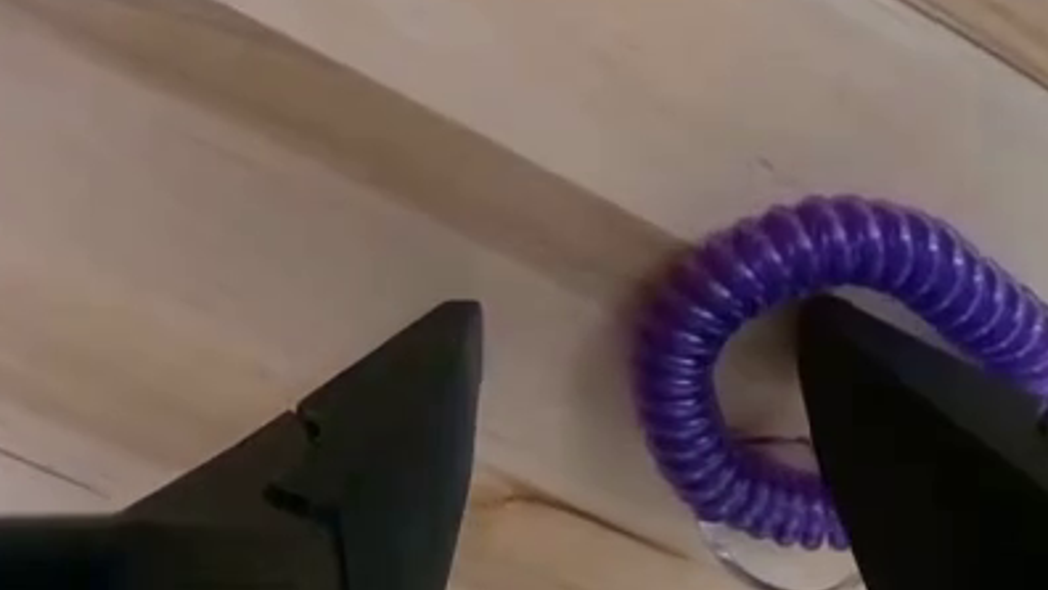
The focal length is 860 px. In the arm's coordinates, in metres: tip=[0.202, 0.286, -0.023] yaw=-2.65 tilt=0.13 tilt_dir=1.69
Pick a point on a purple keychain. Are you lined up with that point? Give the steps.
Purple keychain: at (684, 358)
Spot straight below the gripper: (647, 332)
Error right in the picture ≈ 0.003 m
Error up in the picture ≈ 0.008 m, ignoring height (the point only appears below the landing spot because of the viewpoint)
Picture right, in the arm's axes = (cos(yaw), sin(yaw)) = (cos(-2.65), sin(-2.65)) = (-0.882, -0.472)
Picture up, in the arm's axes = (-sin(yaw), cos(yaw)) = (0.472, -0.882)
Move = error right × picture right + error up × picture up = 0.003 × (-0.882, -0.472) + 0.008 × (0.472, -0.882) = (0.001, -0.008) m
Target = tip + move = (0.202, 0.286) + (0.001, -0.008) = (0.203, 0.278) m
Distance to move = √(0.001² + (-0.008)²) = 0.008 m
Lined up (within 0.02 m)? 0.008 < 0.02, so yes
